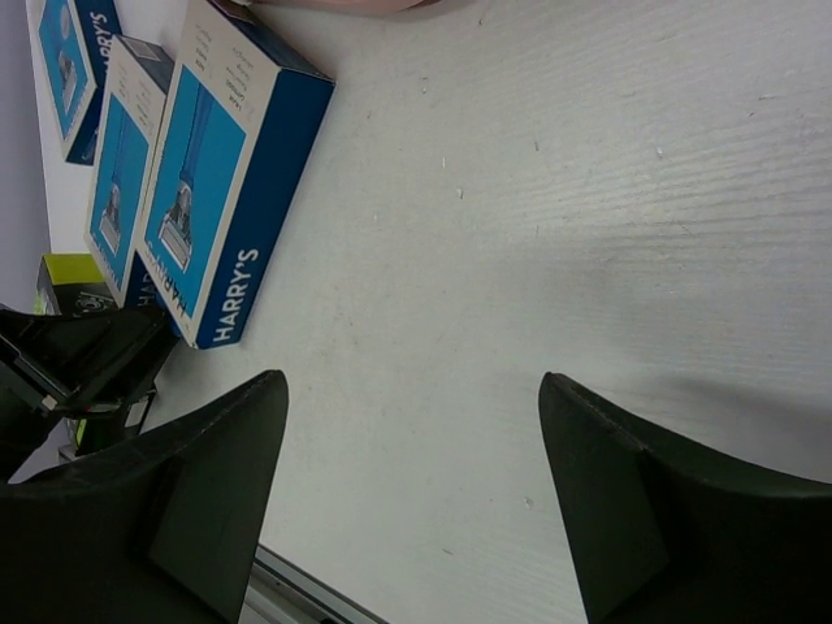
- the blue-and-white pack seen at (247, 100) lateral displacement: left: 8.3 centimeters
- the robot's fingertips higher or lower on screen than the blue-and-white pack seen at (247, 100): lower
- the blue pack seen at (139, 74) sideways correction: left: 19.1 centimeters
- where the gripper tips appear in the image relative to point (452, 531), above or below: above
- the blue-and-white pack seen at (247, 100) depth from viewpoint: 26.3 centimeters
